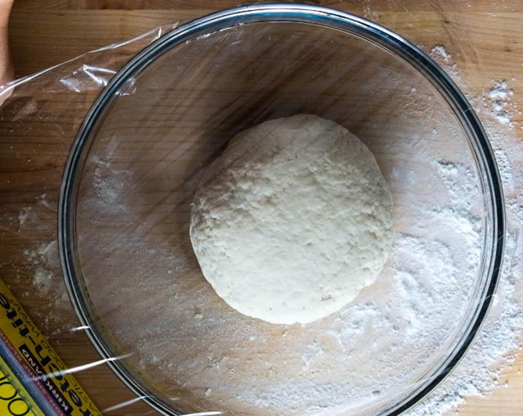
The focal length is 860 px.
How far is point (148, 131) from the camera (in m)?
0.544
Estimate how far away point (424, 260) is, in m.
0.547
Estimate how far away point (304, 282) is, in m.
0.509
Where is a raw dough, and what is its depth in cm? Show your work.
Position in the image: (292, 220)
Edges: (241, 312), (342, 127)
Size in the image = sqrt((342 - 241)^2 + (312 - 127)^2) = 211 px
True size: about 12.5 cm
Distance from the camera = focal length * true size / size in the image = 860 * 12.5 / 211 = 50.9 cm
